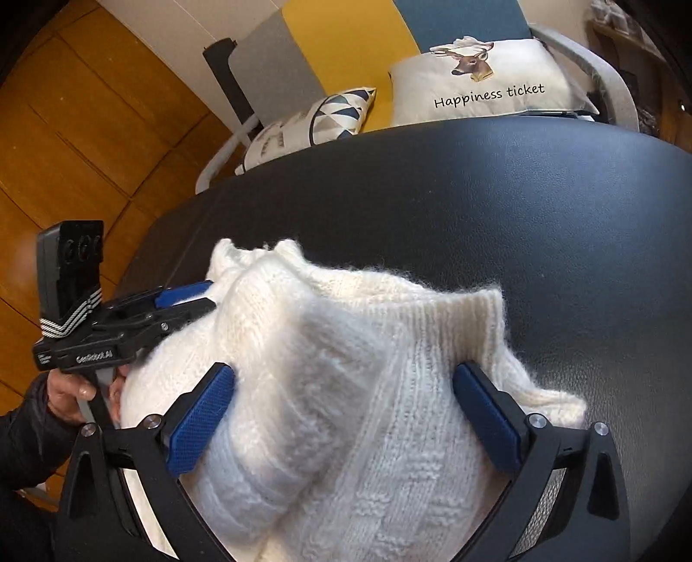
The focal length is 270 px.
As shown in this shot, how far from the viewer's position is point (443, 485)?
9.2cm

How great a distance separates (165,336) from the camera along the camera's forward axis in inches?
6.42

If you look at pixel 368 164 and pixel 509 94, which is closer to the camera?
pixel 368 164

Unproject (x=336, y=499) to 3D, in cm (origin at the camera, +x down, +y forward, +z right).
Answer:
(10.0, 10.1, -0.3)

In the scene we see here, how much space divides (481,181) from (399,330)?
0.134 m

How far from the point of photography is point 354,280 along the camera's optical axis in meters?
0.170

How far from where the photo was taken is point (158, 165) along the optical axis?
112.1cm

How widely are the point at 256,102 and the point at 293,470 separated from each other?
133.3cm

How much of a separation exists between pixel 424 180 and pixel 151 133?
5.383 ft

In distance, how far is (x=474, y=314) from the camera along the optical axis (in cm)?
12.0

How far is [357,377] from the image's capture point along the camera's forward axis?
0.396 feet

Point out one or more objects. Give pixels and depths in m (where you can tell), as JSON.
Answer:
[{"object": "thick sweater", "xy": [346, 324]}, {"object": "table", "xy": [519, 216], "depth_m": 0.144}]

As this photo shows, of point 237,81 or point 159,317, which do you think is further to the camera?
point 237,81

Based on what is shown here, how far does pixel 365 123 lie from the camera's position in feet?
2.391

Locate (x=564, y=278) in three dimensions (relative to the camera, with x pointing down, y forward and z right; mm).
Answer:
(-8, 112, 124)

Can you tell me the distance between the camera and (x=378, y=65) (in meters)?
0.672

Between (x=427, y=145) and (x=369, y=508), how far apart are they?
285mm

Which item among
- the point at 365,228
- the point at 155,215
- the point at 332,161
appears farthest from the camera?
the point at 155,215
